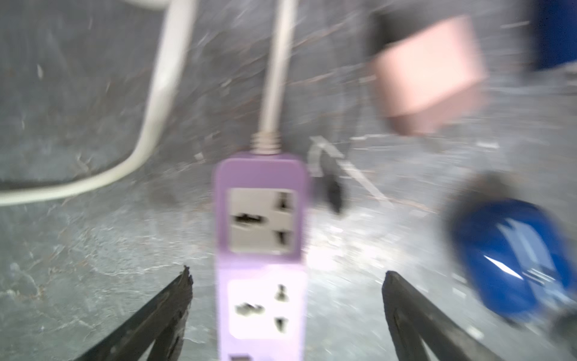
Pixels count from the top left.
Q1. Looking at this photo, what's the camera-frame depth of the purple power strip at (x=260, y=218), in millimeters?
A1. ~111 mm

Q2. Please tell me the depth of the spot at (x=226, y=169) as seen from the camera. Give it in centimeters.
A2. ~10.5 cm

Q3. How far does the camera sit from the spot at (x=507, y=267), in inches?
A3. ~4.6 in

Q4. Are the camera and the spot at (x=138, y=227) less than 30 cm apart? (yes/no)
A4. yes

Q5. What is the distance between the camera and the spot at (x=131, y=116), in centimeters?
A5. ~12.4 cm

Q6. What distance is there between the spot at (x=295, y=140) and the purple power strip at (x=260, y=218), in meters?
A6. ~0.052 m

